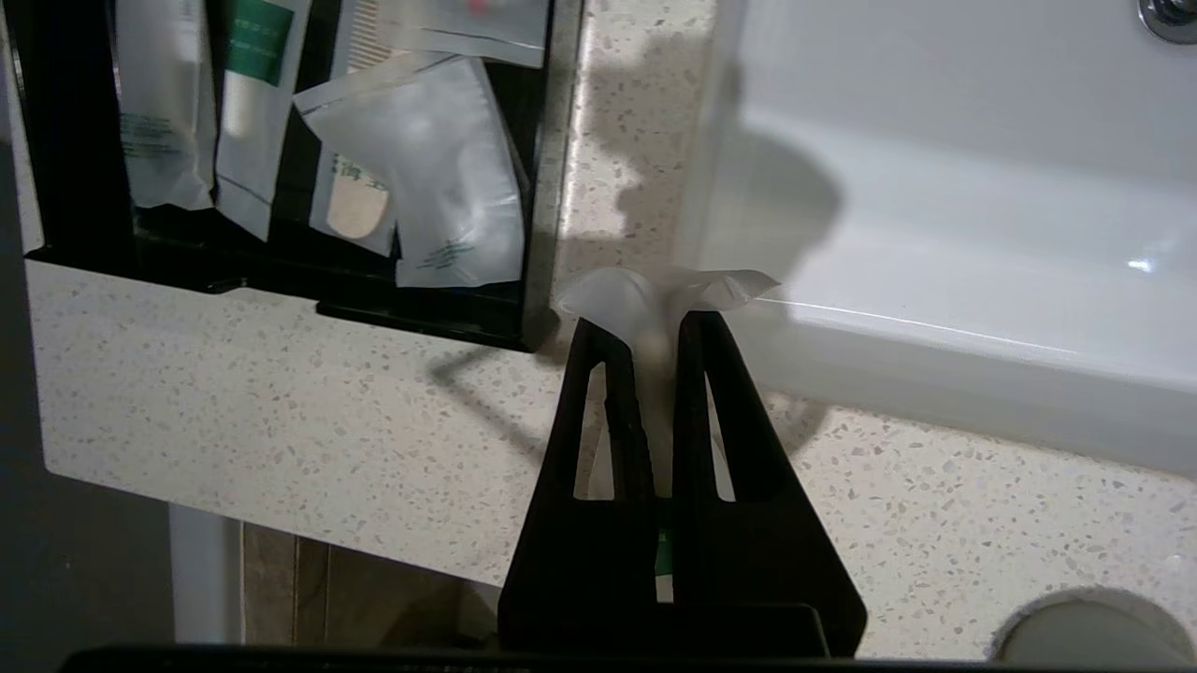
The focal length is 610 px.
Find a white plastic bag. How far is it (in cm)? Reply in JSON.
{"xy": [405, 115], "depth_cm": 22.3}
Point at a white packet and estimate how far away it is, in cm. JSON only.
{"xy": [164, 57], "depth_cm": 23.6}
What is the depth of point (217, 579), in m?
0.647
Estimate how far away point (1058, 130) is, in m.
0.331
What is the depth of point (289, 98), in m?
0.239
